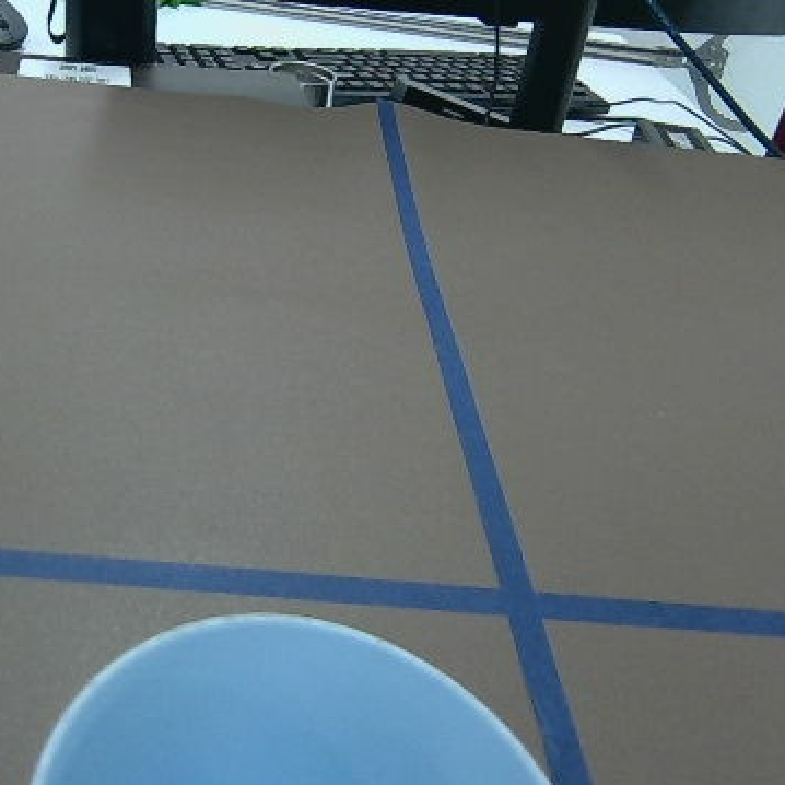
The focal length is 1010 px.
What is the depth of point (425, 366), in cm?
39.0
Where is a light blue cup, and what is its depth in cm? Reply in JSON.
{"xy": [250, 744], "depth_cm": 16.9}
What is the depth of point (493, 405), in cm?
37.4
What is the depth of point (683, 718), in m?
0.263
